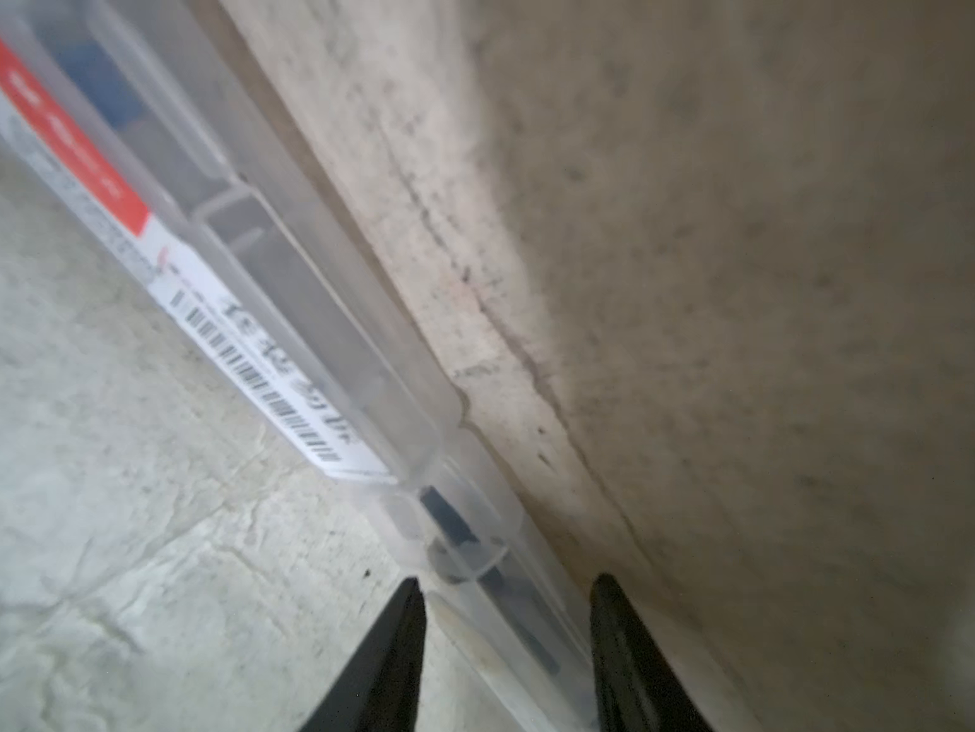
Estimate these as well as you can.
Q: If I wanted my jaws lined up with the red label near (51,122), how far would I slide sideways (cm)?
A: left by 6.6
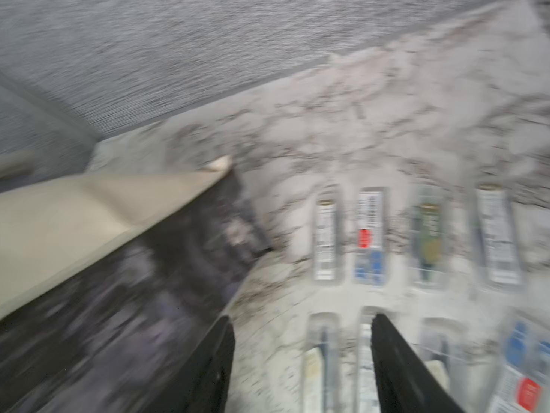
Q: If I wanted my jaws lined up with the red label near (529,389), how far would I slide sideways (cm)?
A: right by 21.6
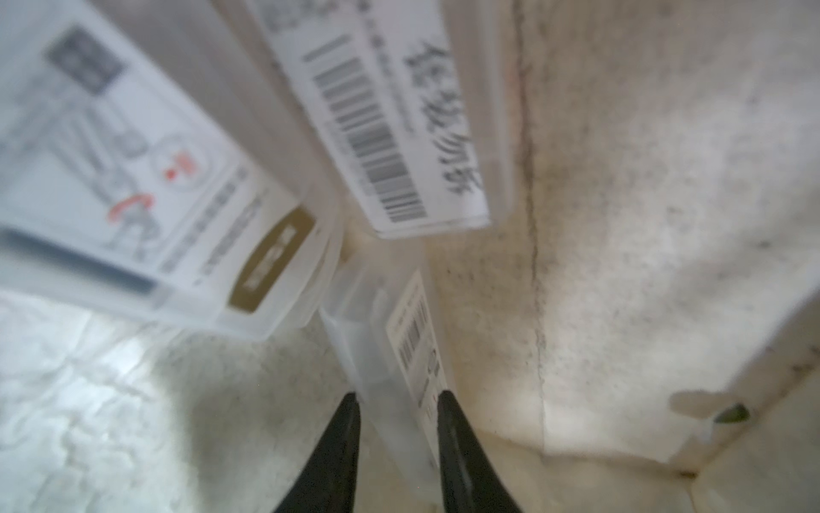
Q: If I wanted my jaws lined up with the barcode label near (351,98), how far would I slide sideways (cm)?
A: left by 1.0
